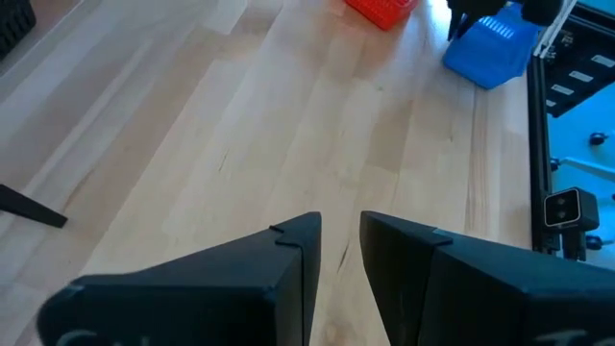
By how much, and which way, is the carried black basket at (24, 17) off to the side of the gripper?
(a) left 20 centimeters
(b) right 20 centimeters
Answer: a
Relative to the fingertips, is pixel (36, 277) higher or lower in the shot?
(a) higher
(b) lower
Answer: b
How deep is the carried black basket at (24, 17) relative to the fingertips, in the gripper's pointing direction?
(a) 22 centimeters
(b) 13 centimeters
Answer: b
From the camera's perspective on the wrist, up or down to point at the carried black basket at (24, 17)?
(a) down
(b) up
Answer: b
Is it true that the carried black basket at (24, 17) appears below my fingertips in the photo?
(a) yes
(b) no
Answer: b
